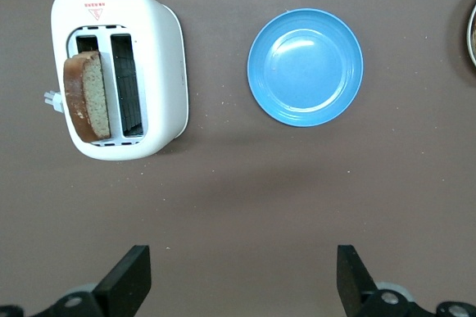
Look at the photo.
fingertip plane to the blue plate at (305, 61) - 41 centimeters
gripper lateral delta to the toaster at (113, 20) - left 17 centimeters
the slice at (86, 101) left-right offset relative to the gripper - left 19 centimeters
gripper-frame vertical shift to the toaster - up 18 centimeters
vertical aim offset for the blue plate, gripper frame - up 15 centimeters
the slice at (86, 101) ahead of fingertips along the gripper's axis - 19 centimeters
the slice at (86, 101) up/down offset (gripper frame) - up 8 centimeters
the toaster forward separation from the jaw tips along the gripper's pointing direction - 23 centimeters
